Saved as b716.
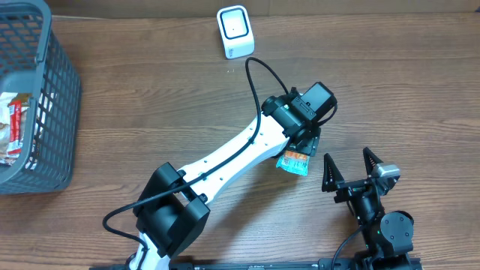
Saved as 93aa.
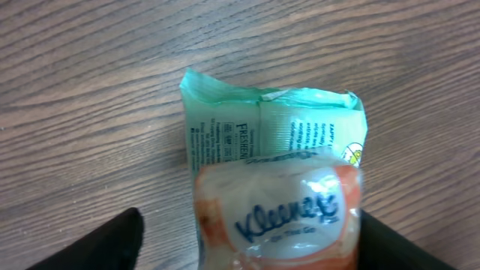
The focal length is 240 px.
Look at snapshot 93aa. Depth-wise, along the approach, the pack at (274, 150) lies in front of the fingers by 1.1 centimeters.
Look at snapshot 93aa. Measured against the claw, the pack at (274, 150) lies right.
